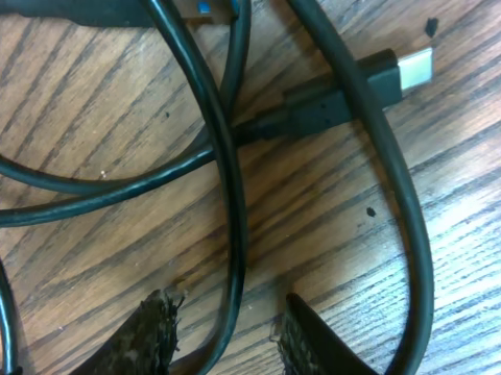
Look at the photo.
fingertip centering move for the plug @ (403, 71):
Right: 4 cm, then up: 6 cm
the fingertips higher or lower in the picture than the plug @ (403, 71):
Lower
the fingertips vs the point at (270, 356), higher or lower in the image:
Higher
